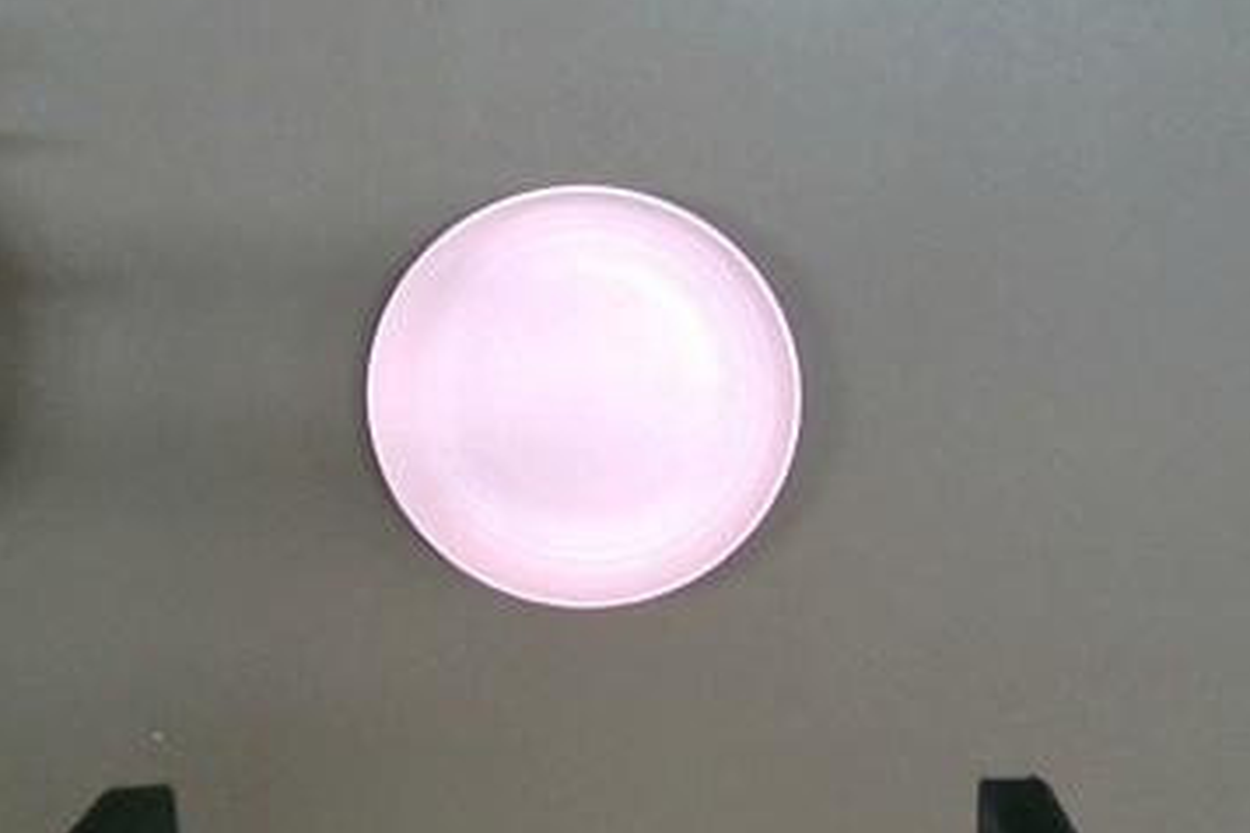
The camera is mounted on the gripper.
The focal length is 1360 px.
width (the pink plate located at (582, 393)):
19.9 centimeters
